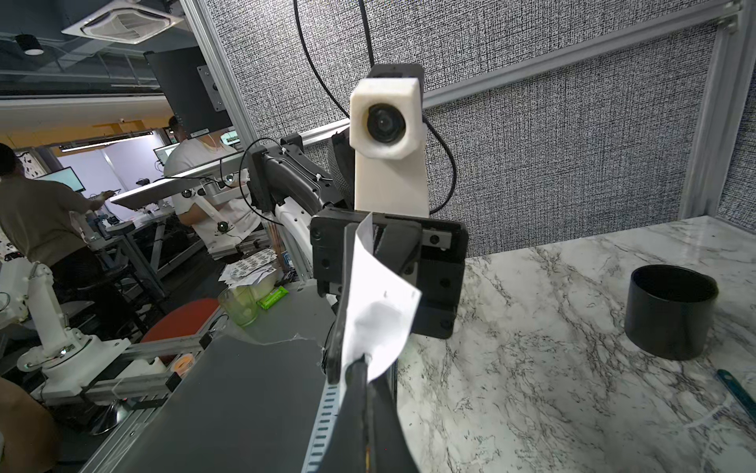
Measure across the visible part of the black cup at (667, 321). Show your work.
Physical span ≈ 12.9 cm
Edges: (660, 357), (678, 266)
Span in the image = sqrt((678 - 660)^2 + (357 - 266)^2) = 93 px
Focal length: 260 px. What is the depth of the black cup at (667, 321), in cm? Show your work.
Depth = focal length * physical span / span in the image = 260 * 12.9 / 93 = 36.1 cm
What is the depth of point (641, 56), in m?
0.563
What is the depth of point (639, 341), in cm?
40.4
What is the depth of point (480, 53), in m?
0.593
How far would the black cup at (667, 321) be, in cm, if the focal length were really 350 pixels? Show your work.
Depth = focal length * physical span / span in the image = 350 * 12.9 / 93 = 48.5 cm
